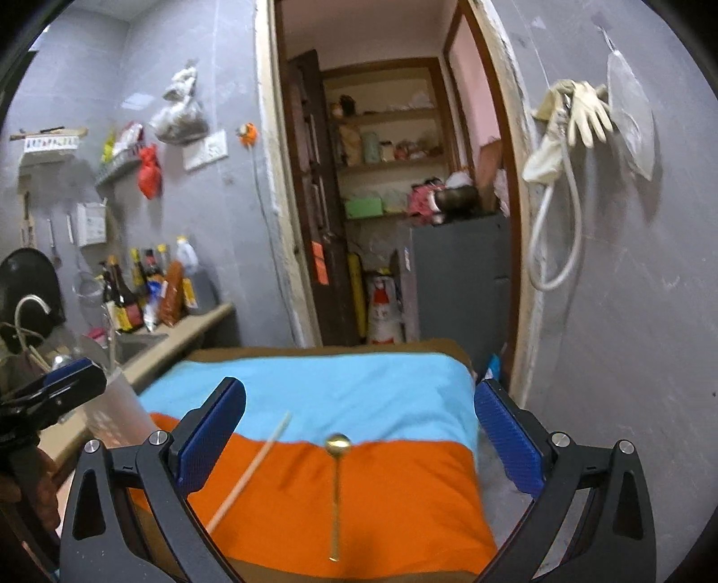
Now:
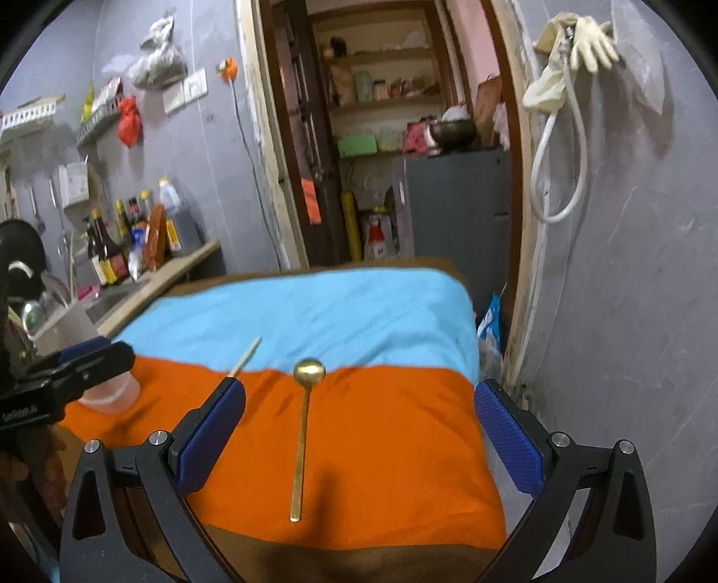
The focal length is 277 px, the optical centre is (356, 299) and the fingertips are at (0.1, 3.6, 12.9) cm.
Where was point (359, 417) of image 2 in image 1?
[382, 482]
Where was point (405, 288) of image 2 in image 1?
[416, 372]
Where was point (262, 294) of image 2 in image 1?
[287, 371]
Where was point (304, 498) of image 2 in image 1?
[341, 545]
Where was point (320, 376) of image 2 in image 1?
[348, 448]
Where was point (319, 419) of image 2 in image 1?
[349, 485]
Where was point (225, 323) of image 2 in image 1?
[254, 395]
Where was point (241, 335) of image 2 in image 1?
[271, 409]
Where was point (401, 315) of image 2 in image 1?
[414, 397]
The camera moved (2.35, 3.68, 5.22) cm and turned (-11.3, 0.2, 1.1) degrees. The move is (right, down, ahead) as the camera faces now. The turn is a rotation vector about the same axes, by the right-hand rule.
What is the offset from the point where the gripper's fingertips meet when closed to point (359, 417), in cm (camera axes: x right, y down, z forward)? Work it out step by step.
Match in image 1: (382, 482)
Lens distortion: too large to triangulate
Estimated depth ≈ 19.3 cm
Right of the camera ≈ 0.2 cm
Down from the camera ≈ 8.8 cm
Offset = (right, down, depth) − fingertips = (0.2, 8.8, 19.3) − (0.1, 3.6, 12.9) = (0.1, 5.2, 6.4) cm
Would closing now pinch that exact spot? no
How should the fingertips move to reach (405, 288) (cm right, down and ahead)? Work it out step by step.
Match in image 1: (416, 372)
Lens distortion: too large to triangulate
Estimated depth ≈ 31.1 cm
Right of the camera = (x − centre x) × depth ÷ focal length = (405 − 356) × 31.1 ÷ 277 = 5.5 cm
Down from the camera = (y − centre y) × depth ÷ focal length = (288 − 299) × 31.1 ÷ 277 = -1.2 cm
Offset = (right, down, depth) − fingertips = (5.5, -1.2, 31.1) − (0.1, 3.6, 12.9) = (5.4, -4.8, 18.2) cm
Would closing now pinch that exact spot? no
